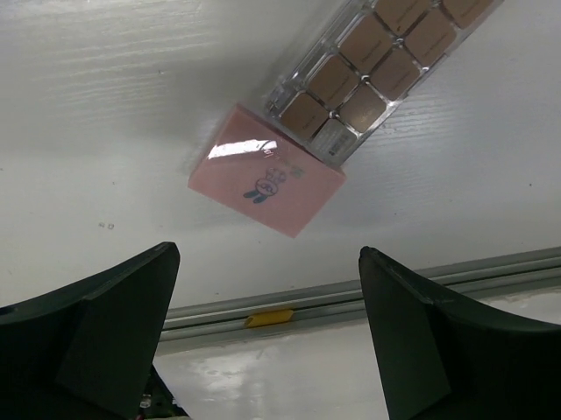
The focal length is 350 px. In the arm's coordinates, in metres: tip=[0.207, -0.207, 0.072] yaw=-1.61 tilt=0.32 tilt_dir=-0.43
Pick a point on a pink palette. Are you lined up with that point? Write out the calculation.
Pink palette: at (272, 179)
Where the gripper would land: (258, 191)
Gap right in the image ≈ 0.008 m
Gap up in the image ≈ 0.006 m
Image right, in the arm's axes = (cos(yaw), sin(yaw)) = (cos(-1.61), sin(-1.61)) = (-0.039, -0.999)
Image up, in the arm's axes = (-sin(yaw), cos(yaw)) = (0.999, -0.039)
Move = gap right * image right + gap up * image up = 0.008 * (-0.039, -0.999) + 0.006 * (0.999, -0.039) = (0.006, -0.008) m
Goal = tip + move = (0.207, -0.207) + (0.006, -0.008) = (0.213, -0.215) m
Length of the move = sqrt(0.006^2 + (-0.008)^2) = 0.010 m
Lined up (within 0.02 m)? 0.010 < 0.02, so yes
